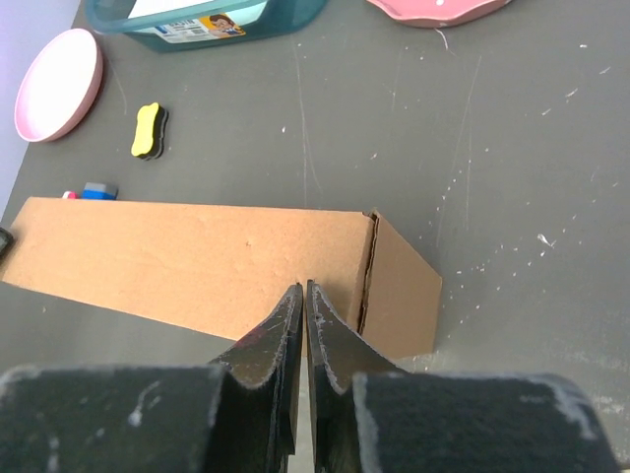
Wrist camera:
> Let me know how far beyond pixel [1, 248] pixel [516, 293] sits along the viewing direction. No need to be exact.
4 cm
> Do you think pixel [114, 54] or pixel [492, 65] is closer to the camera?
pixel [492, 65]
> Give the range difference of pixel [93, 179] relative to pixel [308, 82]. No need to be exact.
13 cm
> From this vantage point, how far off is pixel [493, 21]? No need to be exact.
35 cm
